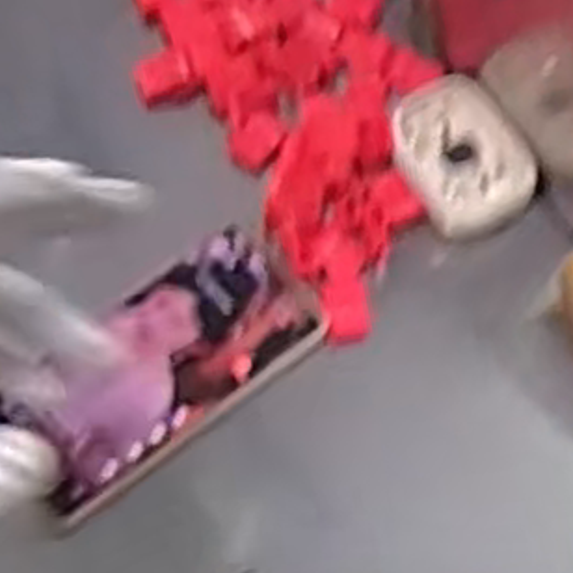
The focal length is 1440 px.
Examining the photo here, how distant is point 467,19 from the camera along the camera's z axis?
0.772 meters

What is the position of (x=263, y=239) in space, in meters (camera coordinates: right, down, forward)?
(-0.011, -0.023, 0.702)

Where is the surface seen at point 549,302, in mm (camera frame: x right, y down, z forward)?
(131, 8, 718)

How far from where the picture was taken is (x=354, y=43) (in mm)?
763

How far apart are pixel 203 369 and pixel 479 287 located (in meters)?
0.150

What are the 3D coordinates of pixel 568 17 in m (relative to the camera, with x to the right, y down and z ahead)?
(0.142, -0.135, 0.745)

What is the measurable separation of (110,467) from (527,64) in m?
0.296

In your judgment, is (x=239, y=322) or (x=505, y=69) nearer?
(x=239, y=322)

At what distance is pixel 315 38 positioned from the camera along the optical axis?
29.76 inches

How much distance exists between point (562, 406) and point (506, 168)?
0.394ft

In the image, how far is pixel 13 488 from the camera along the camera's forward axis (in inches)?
15.01

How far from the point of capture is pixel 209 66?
2.456ft

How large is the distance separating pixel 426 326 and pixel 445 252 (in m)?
0.039

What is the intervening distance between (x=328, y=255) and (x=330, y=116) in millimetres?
77

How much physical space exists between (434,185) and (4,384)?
32.9 cm

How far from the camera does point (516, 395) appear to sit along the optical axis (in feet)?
2.274

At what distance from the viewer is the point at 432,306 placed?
72.1cm

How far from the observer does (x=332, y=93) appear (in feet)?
2.438

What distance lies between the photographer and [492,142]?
0.717 meters
